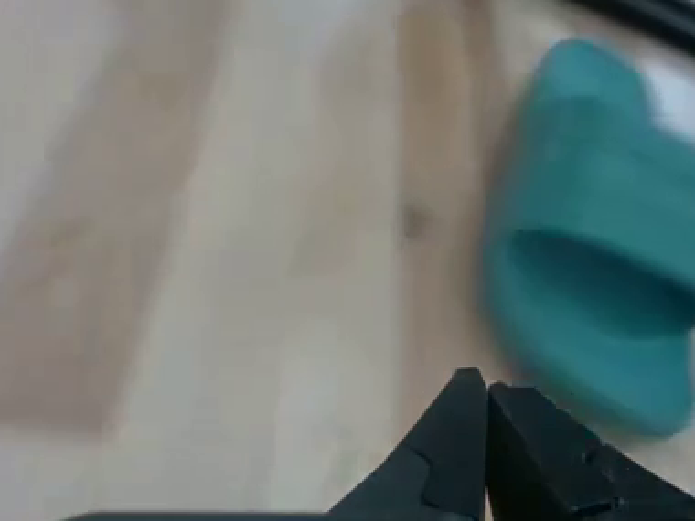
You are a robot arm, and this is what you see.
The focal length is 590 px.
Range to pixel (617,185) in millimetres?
It's roughly 237 millimeters from the lens.
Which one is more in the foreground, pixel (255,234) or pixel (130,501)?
Pretty sure it's pixel (130,501).
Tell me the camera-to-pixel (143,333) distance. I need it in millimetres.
197 millimeters or so.
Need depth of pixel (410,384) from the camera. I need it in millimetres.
I'd estimate 216 millimeters.
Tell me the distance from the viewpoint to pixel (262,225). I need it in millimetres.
About 238 millimeters from the camera.
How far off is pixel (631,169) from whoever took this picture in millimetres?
Maybe 242 millimeters.
